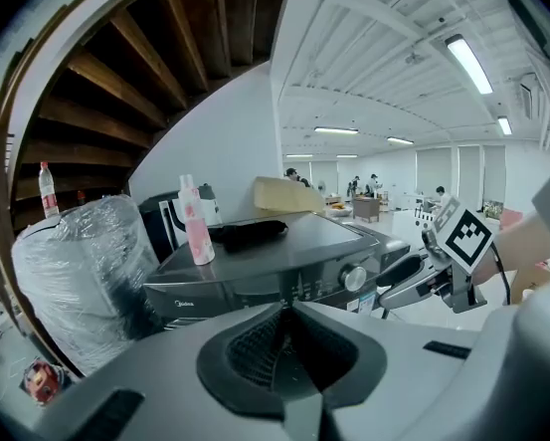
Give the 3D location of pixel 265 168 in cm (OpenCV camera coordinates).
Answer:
(-11.4, -58.6, 165.8)

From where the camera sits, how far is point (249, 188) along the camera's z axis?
1654 millimetres

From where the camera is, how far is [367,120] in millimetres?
3008

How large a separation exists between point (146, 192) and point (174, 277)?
171.9cm

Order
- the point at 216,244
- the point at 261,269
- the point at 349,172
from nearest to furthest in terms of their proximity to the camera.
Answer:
the point at 261,269 < the point at 216,244 < the point at 349,172

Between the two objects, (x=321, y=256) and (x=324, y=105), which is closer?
(x=321, y=256)

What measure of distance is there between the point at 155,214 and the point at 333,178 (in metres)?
5.658

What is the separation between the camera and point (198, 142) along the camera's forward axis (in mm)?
1412

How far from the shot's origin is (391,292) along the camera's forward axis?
0.567 feet

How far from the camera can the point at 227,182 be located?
1.583m

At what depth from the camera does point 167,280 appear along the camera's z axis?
0.924 feet

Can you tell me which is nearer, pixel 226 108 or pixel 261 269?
pixel 261 269

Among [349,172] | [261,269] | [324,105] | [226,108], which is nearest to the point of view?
[261,269]

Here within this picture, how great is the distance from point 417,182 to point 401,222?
286.1 cm

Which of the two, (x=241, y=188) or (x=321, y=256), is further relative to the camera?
(x=241, y=188)

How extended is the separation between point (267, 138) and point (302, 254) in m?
1.605

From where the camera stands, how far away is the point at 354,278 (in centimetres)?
30.3

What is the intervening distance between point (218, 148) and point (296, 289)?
1.626 meters

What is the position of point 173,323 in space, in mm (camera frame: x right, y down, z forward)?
(-259, 252, 288)

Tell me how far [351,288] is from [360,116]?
4052 millimetres

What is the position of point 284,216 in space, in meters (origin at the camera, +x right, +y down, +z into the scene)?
(0.051, -0.021, 0.772)

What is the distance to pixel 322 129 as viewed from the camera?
3.271 meters

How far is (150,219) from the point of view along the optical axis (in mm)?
988
